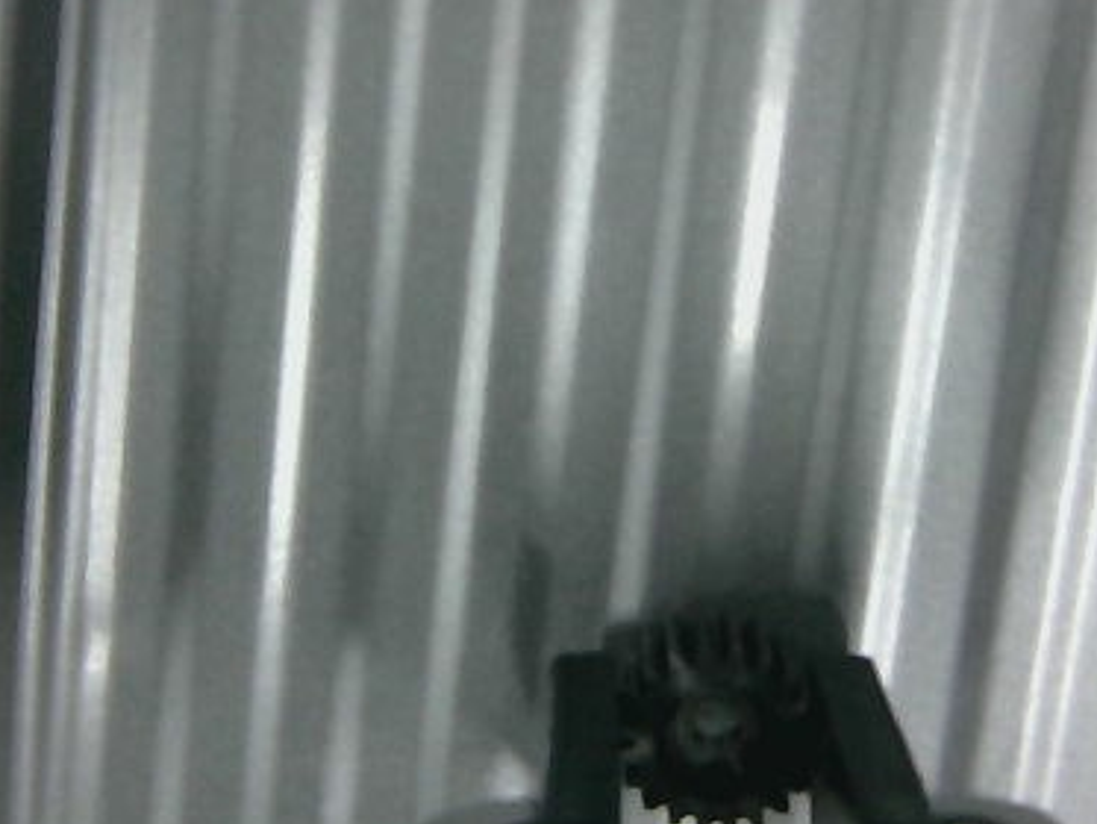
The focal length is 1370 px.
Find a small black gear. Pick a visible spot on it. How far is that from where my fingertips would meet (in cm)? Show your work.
Where the fingertips would meet: pixel (713, 746), depth ≈ 16.0 cm
Small black gear: pixel (713, 690), depth ≈ 14.5 cm
Ahead = object depth − fingertip depth = 14.5 − 16.0 = -1.5 cm
Right of the fingertips ≈ -0.1 cm
Down from the fingertips ≈ -1.1 cm
Total distance = √(ahead² + right² + down²) = √((-1.5)² + (-0.1)² + (-1.1)²) = 1.9 cm
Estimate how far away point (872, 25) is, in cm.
15.1
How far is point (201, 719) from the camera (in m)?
0.163
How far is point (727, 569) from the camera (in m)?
0.160
